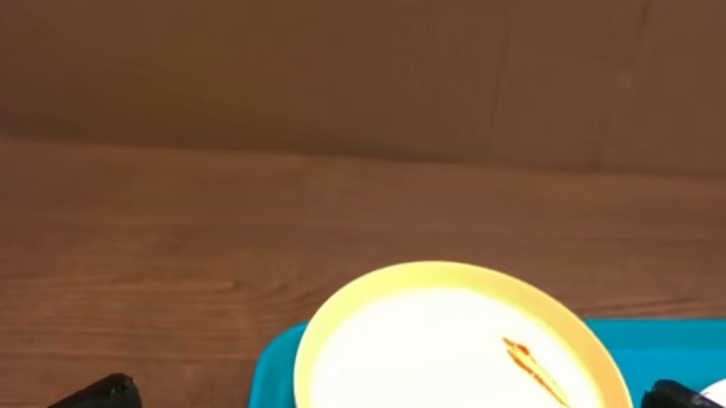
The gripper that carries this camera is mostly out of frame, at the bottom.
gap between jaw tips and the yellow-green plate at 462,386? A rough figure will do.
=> ~23 cm
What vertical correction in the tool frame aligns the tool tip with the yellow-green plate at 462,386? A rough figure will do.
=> down by 15 cm
